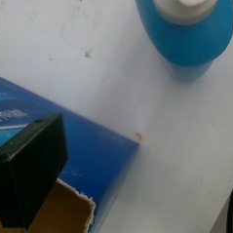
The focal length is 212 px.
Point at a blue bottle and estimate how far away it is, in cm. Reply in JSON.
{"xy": [186, 28], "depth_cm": 10.7}
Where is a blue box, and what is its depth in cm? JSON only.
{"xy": [92, 149], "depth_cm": 21.8}
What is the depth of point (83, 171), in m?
0.17
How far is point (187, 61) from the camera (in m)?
0.13
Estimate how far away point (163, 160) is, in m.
0.30
